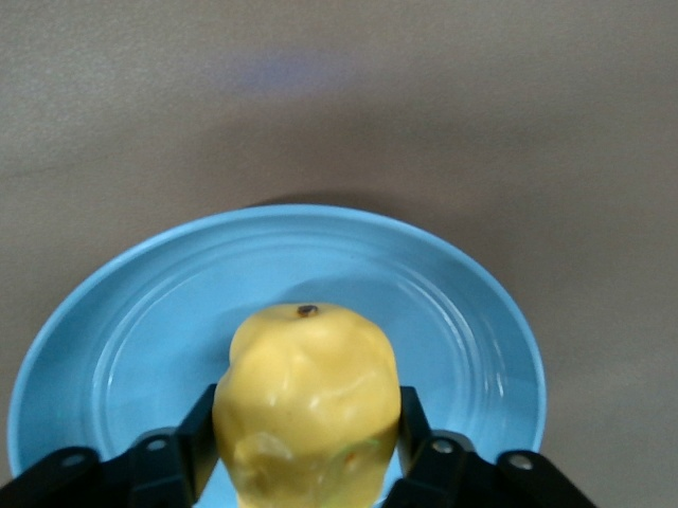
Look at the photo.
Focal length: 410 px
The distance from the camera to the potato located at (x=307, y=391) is 0.115 meters.
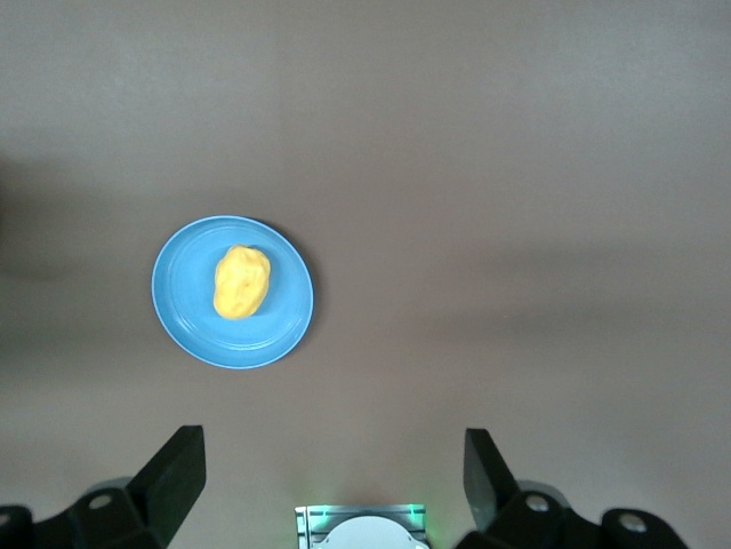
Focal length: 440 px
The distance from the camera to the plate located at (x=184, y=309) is 0.562 meters.
